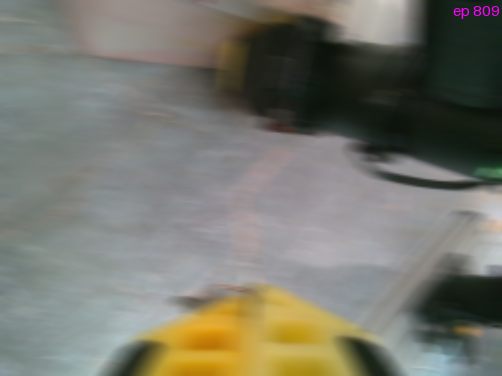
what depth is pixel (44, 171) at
Around 17.4 centimetres.
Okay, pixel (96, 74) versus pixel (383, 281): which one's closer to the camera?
Pixel (96, 74).
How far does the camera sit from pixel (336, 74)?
Around 17.7 centimetres.
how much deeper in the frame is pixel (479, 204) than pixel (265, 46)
Around 47.6 centimetres.
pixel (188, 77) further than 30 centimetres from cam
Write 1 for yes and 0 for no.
0
